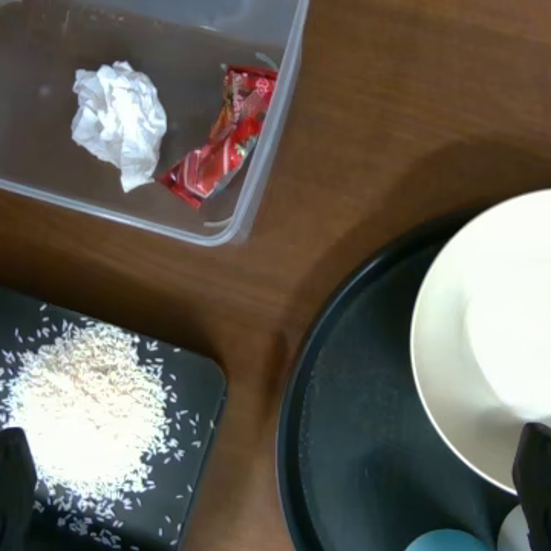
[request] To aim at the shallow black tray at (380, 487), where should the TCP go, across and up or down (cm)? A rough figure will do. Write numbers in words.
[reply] Eight centimetres to the right, twenty-three centimetres down
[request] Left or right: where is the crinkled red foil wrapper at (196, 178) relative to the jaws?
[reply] Left
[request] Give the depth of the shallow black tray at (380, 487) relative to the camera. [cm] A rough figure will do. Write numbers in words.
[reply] Thirty-seven centimetres
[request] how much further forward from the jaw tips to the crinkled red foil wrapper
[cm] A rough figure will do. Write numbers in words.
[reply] Twenty-nine centimetres
